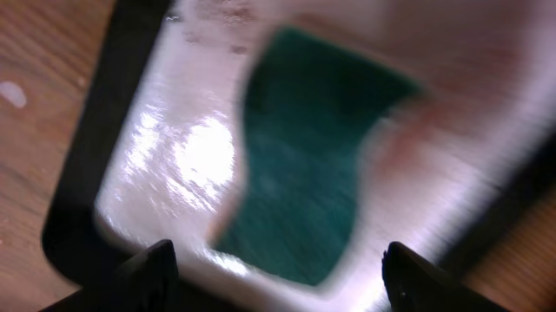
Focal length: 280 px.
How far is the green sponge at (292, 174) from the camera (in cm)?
15.4
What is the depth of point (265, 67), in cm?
13.5
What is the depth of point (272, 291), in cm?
17.4
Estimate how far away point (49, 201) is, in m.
0.176
